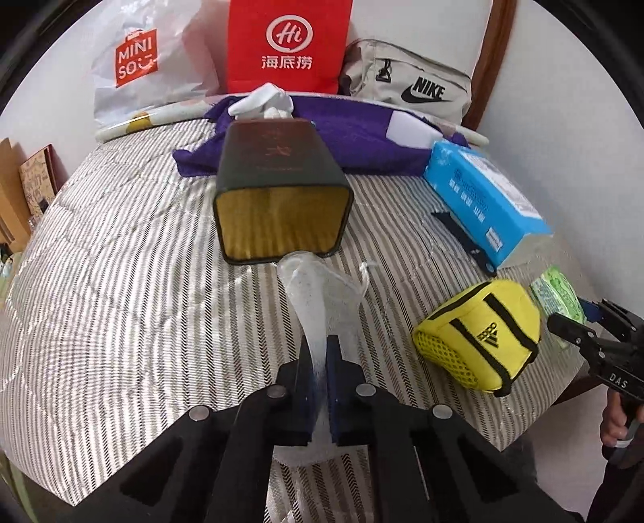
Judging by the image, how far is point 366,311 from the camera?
159 mm

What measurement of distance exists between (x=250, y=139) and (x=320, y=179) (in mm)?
71

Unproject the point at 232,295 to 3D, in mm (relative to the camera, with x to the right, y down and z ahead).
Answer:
(-54, 10, 152)

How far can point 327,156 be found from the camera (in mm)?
149

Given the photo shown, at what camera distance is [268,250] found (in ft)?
0.528

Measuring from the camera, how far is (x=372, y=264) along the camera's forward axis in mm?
184

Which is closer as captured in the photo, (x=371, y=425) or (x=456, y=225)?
(x=371, y=425)

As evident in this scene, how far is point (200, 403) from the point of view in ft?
0.363

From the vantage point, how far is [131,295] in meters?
0.138

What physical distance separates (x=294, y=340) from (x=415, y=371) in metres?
0.078

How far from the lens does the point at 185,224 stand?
18.3cm

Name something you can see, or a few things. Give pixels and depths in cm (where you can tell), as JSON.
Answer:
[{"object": "dark box", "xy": [281, 201], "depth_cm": 13.1}, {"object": "white mesh drawstring pouch", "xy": [317, 298]}, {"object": "purple towel", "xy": [349, 137]}]

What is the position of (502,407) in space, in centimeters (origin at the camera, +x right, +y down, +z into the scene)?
(13.7, 9.5, 12.7)

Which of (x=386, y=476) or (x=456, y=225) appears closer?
(x=386, y=476)

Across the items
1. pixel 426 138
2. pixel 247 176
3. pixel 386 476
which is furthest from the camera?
pixel 426 138

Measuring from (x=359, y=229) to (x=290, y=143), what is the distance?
92 millimetres

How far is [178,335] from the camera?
13.0 cm

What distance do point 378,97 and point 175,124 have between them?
0.400 metres
